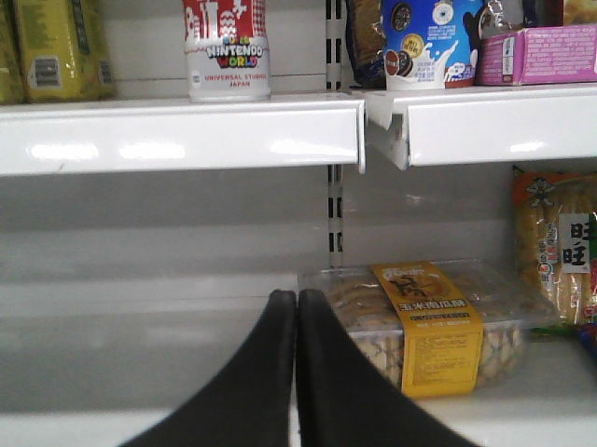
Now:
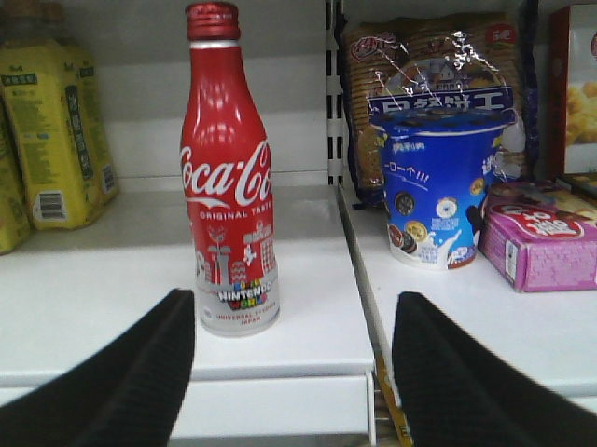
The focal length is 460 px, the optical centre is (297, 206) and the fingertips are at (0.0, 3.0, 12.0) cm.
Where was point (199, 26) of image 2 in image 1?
out of view
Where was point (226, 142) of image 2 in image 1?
out of view
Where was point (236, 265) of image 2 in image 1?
[225, 16]
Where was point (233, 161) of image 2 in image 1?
out of view
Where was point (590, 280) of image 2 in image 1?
[590, 69]
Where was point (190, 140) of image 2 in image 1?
out of view
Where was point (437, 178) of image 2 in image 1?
out of view
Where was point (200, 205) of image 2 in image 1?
out of view
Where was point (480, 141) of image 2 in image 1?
out of view
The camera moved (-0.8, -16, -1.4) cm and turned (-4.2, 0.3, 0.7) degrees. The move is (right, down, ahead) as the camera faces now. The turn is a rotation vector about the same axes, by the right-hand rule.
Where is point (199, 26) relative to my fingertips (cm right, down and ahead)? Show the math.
Match in image 1: out of view, so can't triangulate
Depth ~ 23.4 cm
Right of the camera = (x - centre x) * depth / focal length = (199 - 297) * 23.4 / 460 = -5.0 cm
Down from the camera = (y - centre y) * depth / focal length = (26 - 206) * 23.4 / 460 = -9.2 cm
Offset = (right, down, depth) - fingertips = (-5.0, -9.2, 23.4) - (0.0, 3.0, 12.0) = (-5.0, -12.2, 11.4) cm
If I closed now, would that point be between the fingertips? no
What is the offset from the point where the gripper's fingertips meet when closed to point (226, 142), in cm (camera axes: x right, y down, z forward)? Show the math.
Match in image 1: out of view, so can't triangulate
Depth ~ 24.5 cm
Right of the camera = (x - centre x) * depth / focal length = (226 - 297) * 24.5 / 460 = -3.8 cm
Down from the camera = (y - centre y) * depth / focal length = (142 - 206) * 24.5 / 460 = -3.4 cm
Offset = (right, down, depth) - fingertips = (-3.8, -3.4, 24.5) - (0.0, 3.0, 12.0) = (-3.8, -6.4, 12.5) cm
If I closed now, would that point be between the fingertips? no
